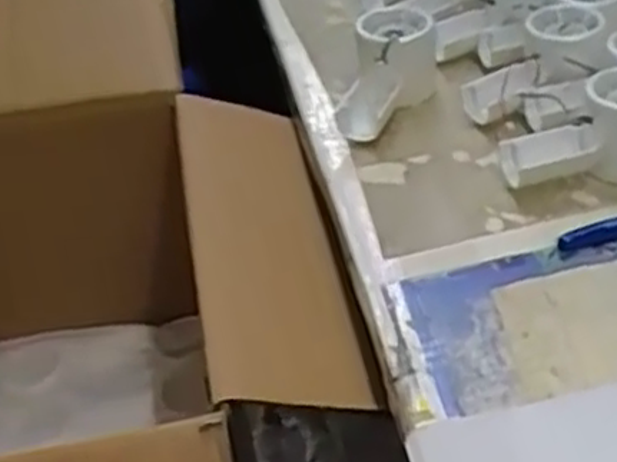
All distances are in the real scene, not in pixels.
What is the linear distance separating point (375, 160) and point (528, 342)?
0.193 metres

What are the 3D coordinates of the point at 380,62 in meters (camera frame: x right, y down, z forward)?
(0.051, -0.121, 0.650)

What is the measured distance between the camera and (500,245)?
21.39 inches

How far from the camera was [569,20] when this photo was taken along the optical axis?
0.651m

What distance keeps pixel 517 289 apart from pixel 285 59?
0.323m

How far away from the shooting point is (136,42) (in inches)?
33.22

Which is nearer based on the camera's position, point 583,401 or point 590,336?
point 583,401

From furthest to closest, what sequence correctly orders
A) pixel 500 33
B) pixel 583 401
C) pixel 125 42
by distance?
pixel 125 42 → pixel 500 33 → pixel 583 401

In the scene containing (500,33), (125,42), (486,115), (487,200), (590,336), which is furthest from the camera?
(125,42)

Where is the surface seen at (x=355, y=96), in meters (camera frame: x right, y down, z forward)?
(0.034, -0.097, 0.656)

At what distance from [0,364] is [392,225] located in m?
0.399

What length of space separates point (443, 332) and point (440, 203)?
116 millimetres

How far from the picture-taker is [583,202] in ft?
1.870

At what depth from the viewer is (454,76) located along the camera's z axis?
2.325 ft

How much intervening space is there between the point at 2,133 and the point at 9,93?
22.7 centimetres

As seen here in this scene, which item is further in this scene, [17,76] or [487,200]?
[17,76]

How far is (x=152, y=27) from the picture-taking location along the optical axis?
0.834m

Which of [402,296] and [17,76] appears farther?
[17,76]

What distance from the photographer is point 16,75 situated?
86.9cm

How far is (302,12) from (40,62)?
0.242m

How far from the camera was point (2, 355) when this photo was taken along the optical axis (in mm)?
808

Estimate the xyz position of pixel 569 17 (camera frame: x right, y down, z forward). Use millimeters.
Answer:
(192, -157, 653)

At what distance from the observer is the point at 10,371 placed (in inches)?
30.76
